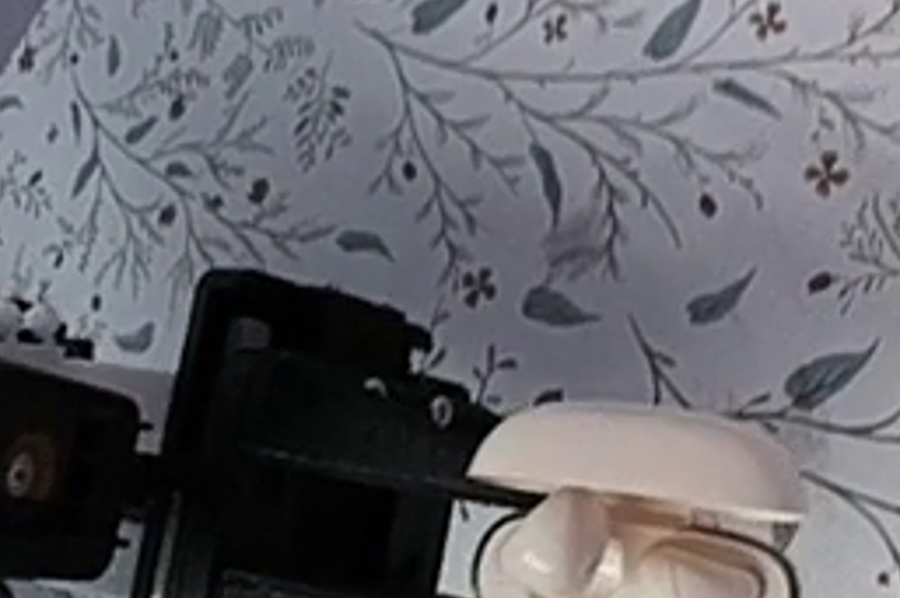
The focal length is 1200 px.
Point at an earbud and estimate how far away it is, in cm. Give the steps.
Pixel: (555, 547)
Opposite edges: (518, 522), (600, 563)
Span in pixels = sqrt((600 - 518)^2 + (563 - 522)^2) = 92 px
True span ≈ 1.4 cm
Depth = focal length * true span / span in pixels = 1200 * 1.4 / 92 = 18.3 cm
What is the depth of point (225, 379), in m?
0.238
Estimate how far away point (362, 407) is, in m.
0.221
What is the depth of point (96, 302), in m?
0.562
